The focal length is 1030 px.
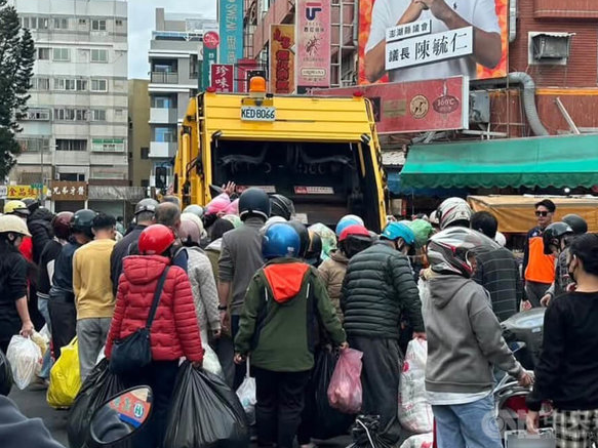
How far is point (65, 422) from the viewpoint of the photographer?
8877 millimetres

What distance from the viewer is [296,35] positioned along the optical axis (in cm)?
2457

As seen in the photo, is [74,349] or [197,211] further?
[197,211]

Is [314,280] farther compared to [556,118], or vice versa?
[556,118]

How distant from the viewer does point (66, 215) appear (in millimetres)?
10268

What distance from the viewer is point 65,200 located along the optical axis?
75.6 metres

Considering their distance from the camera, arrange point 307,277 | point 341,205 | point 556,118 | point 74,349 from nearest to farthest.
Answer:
point 307,277, point 74,349, point 341,205, point 556,118

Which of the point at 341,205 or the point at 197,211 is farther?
the point at 341,205

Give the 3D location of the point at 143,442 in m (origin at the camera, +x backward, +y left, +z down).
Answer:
(-7.16, 1.09, 1.52)

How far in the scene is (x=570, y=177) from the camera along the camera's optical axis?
20035mm

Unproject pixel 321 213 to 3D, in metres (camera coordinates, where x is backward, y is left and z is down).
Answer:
(-13.48, -0.30, -0.13)

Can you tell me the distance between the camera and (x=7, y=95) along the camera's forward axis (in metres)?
53.7

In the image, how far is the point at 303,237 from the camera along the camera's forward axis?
7715 millimetres

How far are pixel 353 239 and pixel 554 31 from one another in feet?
52.4

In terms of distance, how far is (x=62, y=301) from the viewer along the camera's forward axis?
30.6 feet

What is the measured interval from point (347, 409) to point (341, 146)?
6.51 m

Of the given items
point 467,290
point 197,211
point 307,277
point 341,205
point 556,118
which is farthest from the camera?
point 556,118

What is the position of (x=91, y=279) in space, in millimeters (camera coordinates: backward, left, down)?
(-8369, 1686, 451)

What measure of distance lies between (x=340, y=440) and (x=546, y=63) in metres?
15.7

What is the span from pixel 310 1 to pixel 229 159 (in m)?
12.4

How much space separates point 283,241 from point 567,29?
56.0ft

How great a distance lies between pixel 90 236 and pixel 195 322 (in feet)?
7.89

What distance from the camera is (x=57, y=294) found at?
30.7 ft
